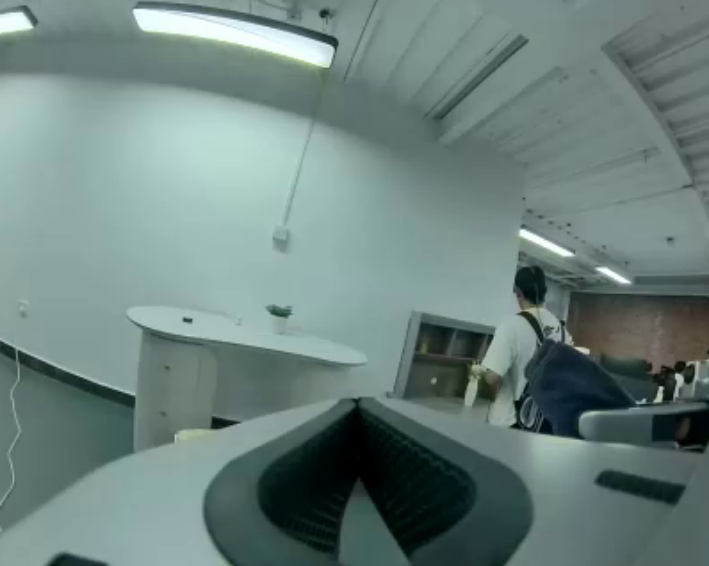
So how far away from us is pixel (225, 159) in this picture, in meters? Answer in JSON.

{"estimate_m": 1.504}

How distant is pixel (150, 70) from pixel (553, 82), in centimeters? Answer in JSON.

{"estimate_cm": 272.5}

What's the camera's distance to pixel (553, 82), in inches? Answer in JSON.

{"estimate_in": 49.1}

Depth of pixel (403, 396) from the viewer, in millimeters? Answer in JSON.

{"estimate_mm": 1716}

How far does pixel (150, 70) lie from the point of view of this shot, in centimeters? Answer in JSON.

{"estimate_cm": 130.8}

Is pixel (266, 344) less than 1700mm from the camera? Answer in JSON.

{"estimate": true}

